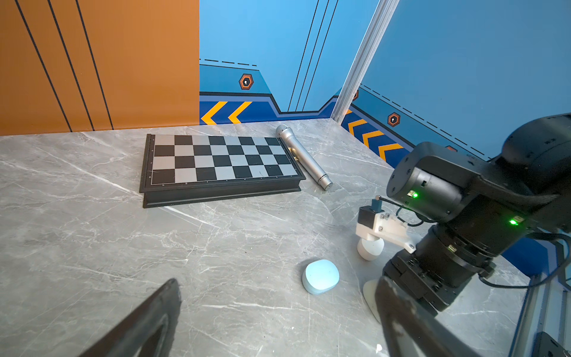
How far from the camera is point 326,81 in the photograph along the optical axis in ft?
2.491

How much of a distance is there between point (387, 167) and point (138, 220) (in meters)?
0.694

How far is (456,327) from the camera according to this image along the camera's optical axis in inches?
13.17

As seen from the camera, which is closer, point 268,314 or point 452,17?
point 268,314

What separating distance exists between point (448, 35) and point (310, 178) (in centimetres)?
55.0

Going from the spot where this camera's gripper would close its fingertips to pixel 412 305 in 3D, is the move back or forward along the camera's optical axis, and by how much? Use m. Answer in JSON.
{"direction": "back", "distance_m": 0.020}

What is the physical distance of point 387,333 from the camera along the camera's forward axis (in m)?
0.088

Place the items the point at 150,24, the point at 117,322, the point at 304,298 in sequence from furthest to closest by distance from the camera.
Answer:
the point at 150,24 > the point at 304,298 > the point at 117,322

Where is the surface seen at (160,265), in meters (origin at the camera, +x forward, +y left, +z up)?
(0.288, 0.169, -0.122)

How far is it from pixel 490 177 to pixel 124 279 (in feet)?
1.432

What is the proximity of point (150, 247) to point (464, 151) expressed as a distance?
802mm

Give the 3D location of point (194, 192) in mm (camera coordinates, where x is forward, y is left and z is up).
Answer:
(369, 155, -31)

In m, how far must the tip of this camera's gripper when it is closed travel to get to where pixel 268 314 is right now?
0.226

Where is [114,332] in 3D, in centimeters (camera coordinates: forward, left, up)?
(6.3, 5.2, -4.7)

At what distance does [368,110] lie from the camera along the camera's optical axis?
79.3 cm

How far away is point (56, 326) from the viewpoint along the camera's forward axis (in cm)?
21.9

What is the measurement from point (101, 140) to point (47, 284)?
288 millimetres

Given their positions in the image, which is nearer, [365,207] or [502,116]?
[365,207]

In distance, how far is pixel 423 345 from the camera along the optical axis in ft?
0.221

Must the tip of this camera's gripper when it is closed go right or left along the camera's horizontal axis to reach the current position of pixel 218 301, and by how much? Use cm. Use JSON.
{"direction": "left", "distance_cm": 8.2}

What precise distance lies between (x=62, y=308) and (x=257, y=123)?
55.9cm

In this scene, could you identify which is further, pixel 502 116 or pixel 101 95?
pixel 502 116

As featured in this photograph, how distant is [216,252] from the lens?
0.321 m

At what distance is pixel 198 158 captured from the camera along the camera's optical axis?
40.9 cm

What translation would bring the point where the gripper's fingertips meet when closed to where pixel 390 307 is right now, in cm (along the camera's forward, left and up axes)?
(-1.0, -4.8, -0.2)

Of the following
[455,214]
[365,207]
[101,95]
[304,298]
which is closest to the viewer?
[455,214]

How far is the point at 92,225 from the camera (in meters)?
0.302
